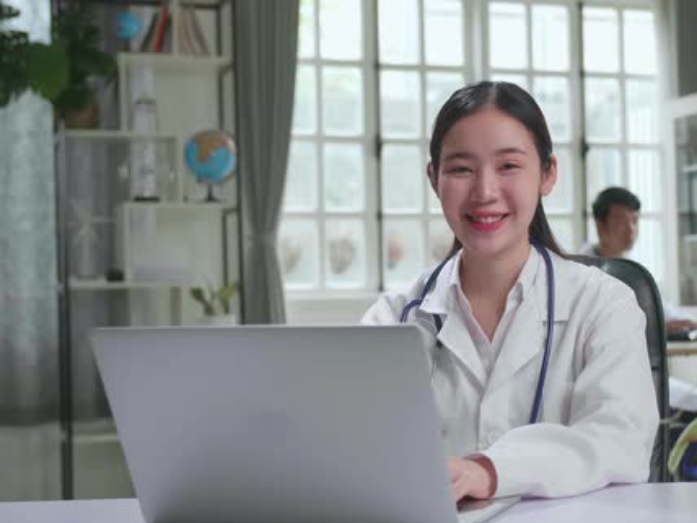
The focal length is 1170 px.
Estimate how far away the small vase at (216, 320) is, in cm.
518.4
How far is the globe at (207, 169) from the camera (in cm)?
517.2
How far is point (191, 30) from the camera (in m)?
5.38
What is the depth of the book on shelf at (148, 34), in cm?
535.5
